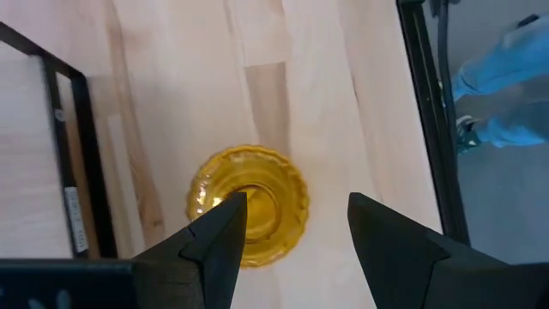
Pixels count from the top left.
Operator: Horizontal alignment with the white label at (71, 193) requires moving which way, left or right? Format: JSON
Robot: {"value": "left"}
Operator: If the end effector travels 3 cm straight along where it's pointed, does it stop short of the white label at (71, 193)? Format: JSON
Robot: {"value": true}
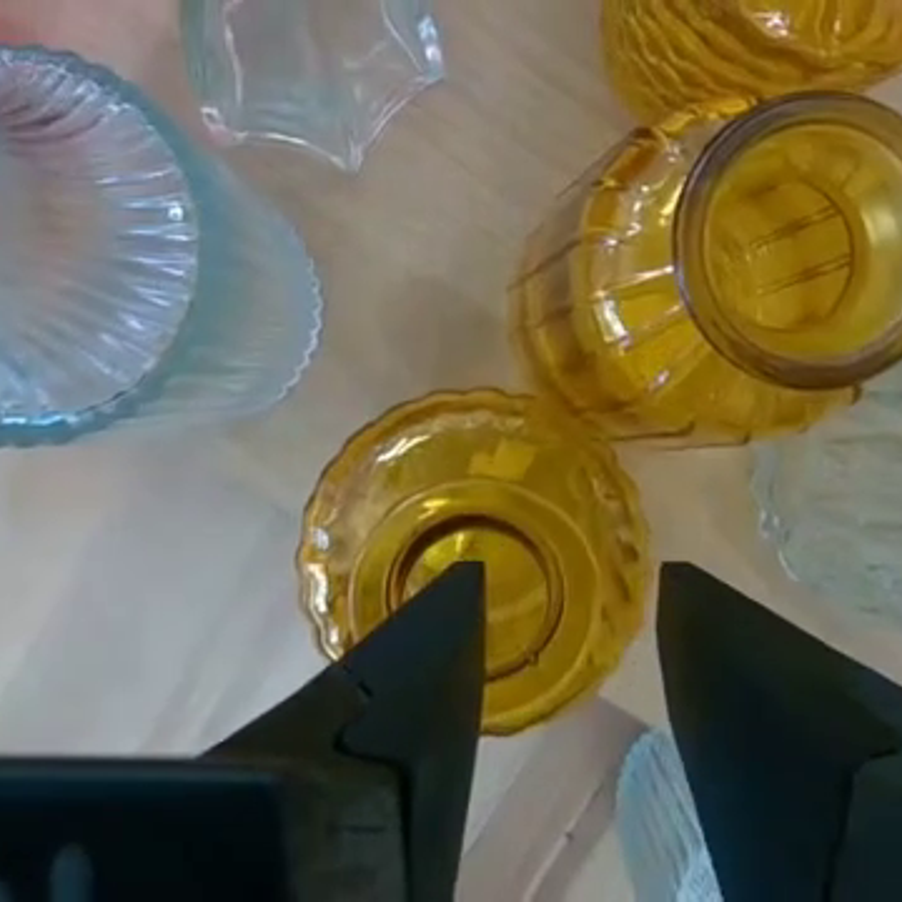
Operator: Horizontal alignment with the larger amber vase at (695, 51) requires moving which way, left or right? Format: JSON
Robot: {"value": "right"}
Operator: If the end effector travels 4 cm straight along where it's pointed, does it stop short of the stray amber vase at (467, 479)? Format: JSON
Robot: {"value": false}
